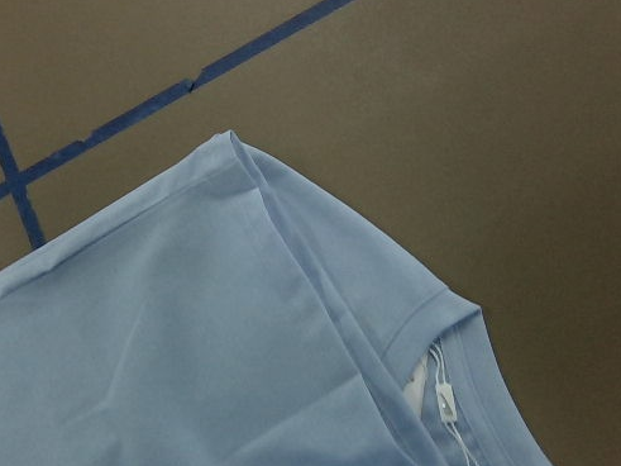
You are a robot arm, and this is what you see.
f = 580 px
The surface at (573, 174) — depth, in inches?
The surface at (573, 174) sits about 12.5in away.
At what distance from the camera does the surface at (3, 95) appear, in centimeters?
37.4cm from the camera.
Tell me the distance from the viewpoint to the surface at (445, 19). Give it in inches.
That's 13.7in.
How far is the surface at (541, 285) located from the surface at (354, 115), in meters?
They're about 0.137m apart.
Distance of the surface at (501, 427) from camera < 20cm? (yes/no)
No
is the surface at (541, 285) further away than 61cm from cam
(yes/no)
No
